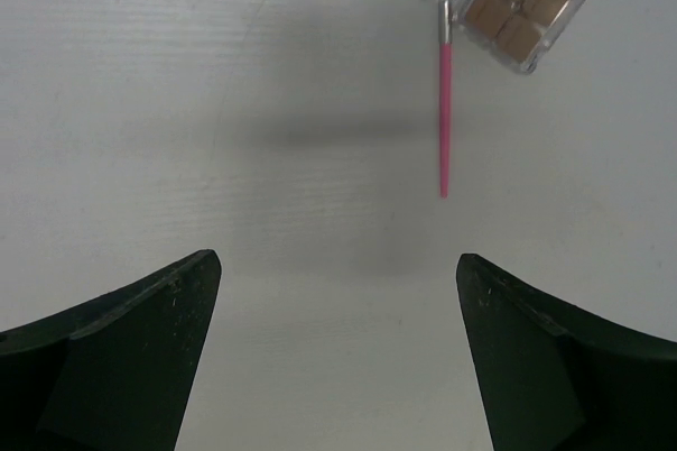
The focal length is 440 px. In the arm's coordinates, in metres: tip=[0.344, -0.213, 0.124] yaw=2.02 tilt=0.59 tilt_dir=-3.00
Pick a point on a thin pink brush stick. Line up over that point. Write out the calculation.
Thin pink brush stick: pixel (443, 103)
Spot straight below the gripper: (309, 184)
Error right in the image ≈ 0.072 m
Error up in the image ≈ 0.043 m
Image right, in the arm's axes = (cos(yaw), sin(yaw)) = (cos(2.02), sin(2.02)) = (-0.434, 0.901)
Image up, in the arm's axes = (-sin(yaw), cos(yaw)) = (-0.901, -0.434)
Move = error right × image right + error up × image up = 0.072 × (-0.434, 0.901) + 0.043 × (-0.901, -0.434) = (-0.070, 0.046) m
New position = tip + move = (0.344, -0.213) + (-0.070, 0.046) = (0.274, -0.167) m
Distance to move = √((-0.070)² + 0.046²) = 0.084 m
Already lined up (within 0.02 m)? 0.084 ≥ 0.02, so no
